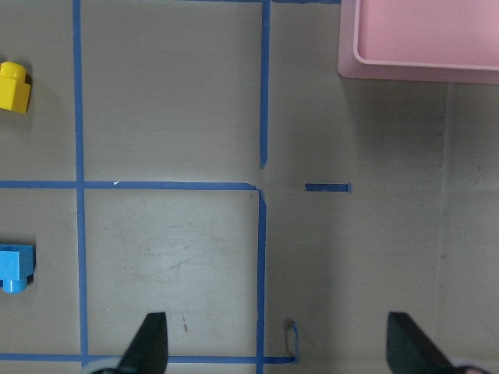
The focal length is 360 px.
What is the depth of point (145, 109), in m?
0.470
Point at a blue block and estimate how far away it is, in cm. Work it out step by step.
Location: (15, 268)
Opposite edges: (17, 245), (17, 292)
Apparent size = 292 - 245 = 47 px
Real size ≈ 6.1 cm
Depth = focal length * real size / apparent size = 360 * 6.1 / 47 = 46.7 cm
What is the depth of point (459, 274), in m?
0.489
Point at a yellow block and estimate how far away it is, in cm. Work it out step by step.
Location: (14, 85)
Opposite edges: (15, 63), (15, 111)
Apparent size = 111 - 63 = 48 px
Real size ≈ 5.9 cm
Depth = focal length * real size / apparent size = 360 * 5.9 / 48 = 44.2 cm
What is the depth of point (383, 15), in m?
0.458
